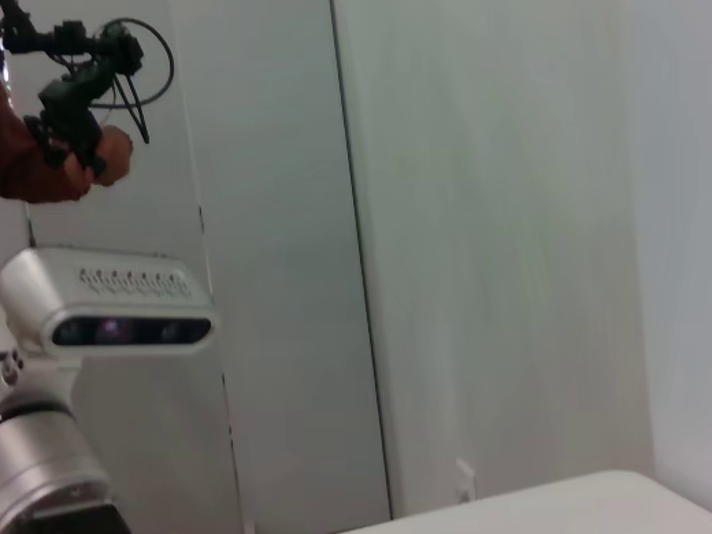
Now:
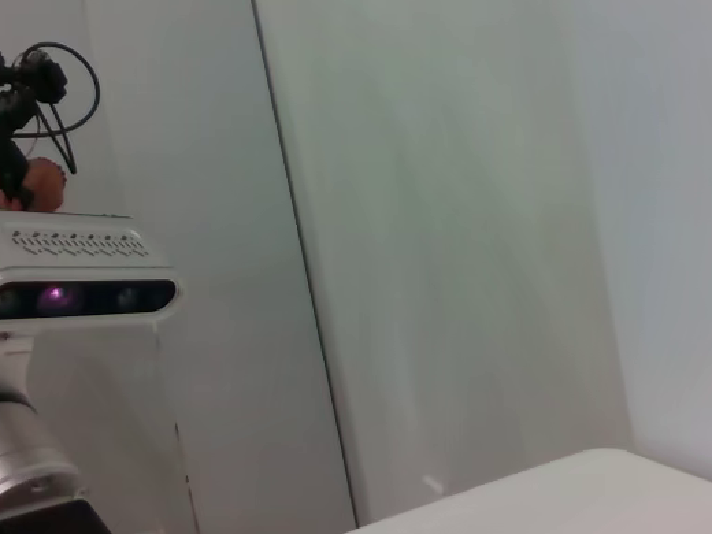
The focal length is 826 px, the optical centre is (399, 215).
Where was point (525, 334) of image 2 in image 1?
[566, 345]
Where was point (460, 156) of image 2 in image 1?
[517, 163]
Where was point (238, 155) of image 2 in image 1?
[302, 137]
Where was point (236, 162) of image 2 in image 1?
[299, 143]
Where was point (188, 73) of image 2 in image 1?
[260, 53]
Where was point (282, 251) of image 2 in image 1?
[338, 233]
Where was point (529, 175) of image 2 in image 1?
[582, 191]
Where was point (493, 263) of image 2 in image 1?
[541, 272]
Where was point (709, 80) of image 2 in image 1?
out of view
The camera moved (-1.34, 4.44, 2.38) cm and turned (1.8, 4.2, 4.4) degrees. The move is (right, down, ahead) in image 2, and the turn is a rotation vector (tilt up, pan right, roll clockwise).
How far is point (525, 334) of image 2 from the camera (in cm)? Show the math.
Match in image 1: (566, 345)
Lens distortion: small
Corrected for the turn = (566, 345) rotated by (-1.8, -4.2, -4.4) degrees = (515, 359)
Disparity in y = 359 − 334 = 25 px
Pixels from centre = 359 − 215 = 144 px
Depth = (focal length × move down − pixels from centre × move ahead) ÷ disparity = (826 × 4.44 − 144 × 2.38) ÷ 25 = (3667.44 − 342.72) ÷ 25 = 3324.72 ÷ 25 = 133.0 cm
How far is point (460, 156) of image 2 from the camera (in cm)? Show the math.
Match in image 1: (517, 163)
Lens distortion: small
Corrected for the turn = (517, 163) rotated by (-1.8, -4.2, -4.4) degrees = (452, 183)
Disparity in y = 183 − 156 = 27 px
Pixels from centre = 183 − 215 = -32 px
Depth = (focal length × move down − pixels from centre × move ahead) ÷ disparity = (826 × 4.44 − (-32) × 2.38) ÷ 27 = (3667.44 − (-76.16)) ÷ 27 = 3743.6 ÷ 27 = 138.7 cm
